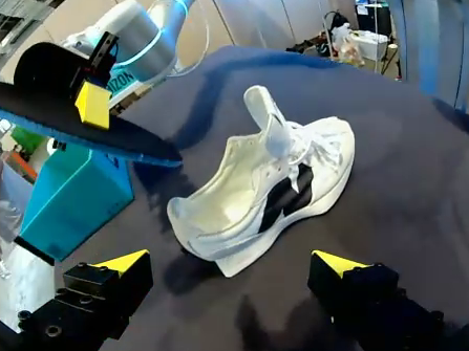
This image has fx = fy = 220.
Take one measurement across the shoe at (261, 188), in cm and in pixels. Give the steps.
True span: about 19.7 cm
Endpoints: (212, 260), (305, 125)
Span in pixels = sqrt((305 - 212)^2 + (260 - 125)^2) = 164 px
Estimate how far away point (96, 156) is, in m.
0.391
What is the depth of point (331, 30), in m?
2.135
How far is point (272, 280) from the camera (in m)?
0.248
